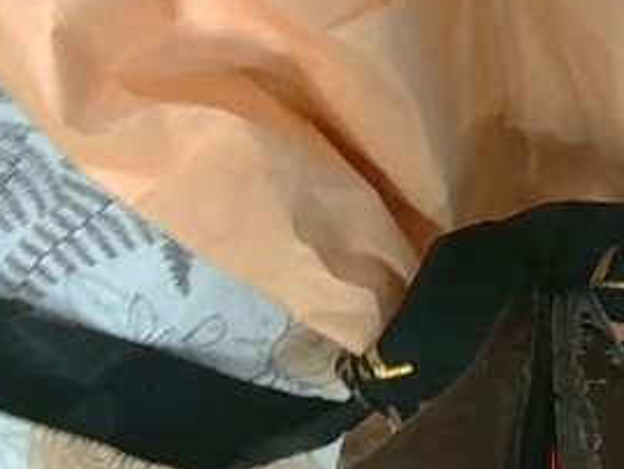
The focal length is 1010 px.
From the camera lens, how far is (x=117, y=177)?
0.171m

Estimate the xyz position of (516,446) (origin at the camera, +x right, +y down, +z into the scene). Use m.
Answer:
(0.018, 0.019, 0.087)

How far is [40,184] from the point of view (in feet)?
0.827

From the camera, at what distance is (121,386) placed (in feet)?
0.829

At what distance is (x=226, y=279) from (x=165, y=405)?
33 millimetres

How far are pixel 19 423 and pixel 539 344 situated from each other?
0.180 meters

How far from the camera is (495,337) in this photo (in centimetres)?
12.0

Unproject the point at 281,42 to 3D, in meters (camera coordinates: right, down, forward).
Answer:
(-0.004, -0.029, 0.158)

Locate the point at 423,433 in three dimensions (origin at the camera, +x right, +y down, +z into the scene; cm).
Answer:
(1.0, 1.8, 9.2)

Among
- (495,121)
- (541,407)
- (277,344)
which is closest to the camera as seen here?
(541,407)

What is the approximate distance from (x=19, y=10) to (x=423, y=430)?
97 mm

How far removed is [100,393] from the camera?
254mm

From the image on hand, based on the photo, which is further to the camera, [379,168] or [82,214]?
[82,214]

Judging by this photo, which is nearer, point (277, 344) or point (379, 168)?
point (379, 168)

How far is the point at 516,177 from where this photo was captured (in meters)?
0.162

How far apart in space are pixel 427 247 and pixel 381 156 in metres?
0.017

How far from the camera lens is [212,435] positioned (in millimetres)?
241

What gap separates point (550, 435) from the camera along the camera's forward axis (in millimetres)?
99

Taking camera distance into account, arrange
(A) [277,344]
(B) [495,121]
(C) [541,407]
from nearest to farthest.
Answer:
1. (C) [541,407]
2. (B) [495,121]
3. (A) [277,344]

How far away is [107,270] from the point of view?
252 mm

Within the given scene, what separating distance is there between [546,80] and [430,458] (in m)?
0.083

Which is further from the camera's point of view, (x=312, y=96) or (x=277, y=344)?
(x=277, y=344)
